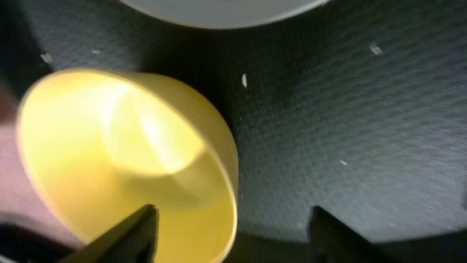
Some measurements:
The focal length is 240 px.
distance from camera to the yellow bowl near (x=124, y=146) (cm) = 15.8
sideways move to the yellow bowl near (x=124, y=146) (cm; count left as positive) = 7.2
